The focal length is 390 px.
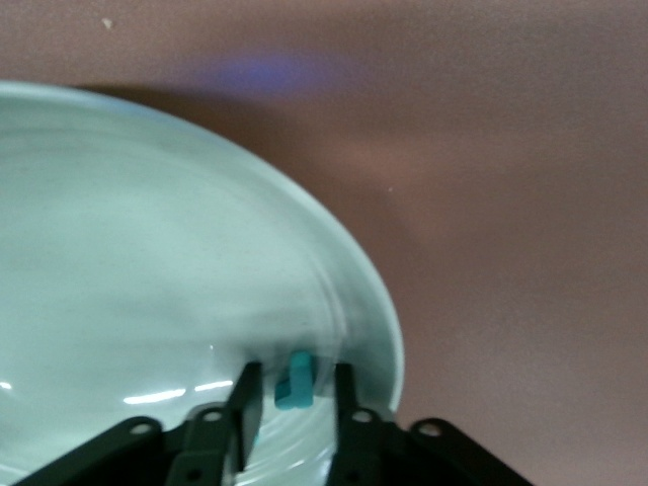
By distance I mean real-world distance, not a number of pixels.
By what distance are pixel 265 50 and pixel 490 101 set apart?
0.07 m

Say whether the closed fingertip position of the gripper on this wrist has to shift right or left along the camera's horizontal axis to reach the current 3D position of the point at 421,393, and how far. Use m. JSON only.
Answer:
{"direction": "right", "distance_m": 0.055}

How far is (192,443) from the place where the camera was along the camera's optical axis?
0.10m

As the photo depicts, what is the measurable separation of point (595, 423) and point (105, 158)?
25.4cm

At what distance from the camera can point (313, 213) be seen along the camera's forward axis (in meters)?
0.12

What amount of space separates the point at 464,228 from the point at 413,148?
0.04m

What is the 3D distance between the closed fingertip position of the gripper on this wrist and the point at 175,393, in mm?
51

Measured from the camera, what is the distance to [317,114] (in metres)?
0.11

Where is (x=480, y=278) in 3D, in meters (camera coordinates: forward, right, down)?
(0.150, 0.059, 0.013)

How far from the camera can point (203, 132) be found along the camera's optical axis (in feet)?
0.35

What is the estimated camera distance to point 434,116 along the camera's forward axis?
0.12 meters

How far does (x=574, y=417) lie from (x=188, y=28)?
240mm

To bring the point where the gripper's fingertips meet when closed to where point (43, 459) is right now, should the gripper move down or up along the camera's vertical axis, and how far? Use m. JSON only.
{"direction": "down", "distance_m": 0.033}

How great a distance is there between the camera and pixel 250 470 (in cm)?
17.8

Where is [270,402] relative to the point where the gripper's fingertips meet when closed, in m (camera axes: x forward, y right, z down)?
(0.001, -0.013, 0.007)

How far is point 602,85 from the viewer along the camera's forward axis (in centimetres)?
11.7

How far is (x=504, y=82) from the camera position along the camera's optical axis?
0.11m

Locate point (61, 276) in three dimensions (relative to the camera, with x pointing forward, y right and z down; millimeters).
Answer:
(129, -88, 11)

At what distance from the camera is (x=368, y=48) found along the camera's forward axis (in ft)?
0.35

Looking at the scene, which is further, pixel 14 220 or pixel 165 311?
pixel 165 311

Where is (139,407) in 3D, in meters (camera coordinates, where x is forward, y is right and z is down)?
(0.160, -0.077, 0.067)

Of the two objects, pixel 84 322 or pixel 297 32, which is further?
pixel 84 322

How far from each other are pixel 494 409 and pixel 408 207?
124 mm

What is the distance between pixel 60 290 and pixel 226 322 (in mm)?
56

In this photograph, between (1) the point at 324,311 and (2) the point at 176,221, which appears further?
(1) the point at 324,311
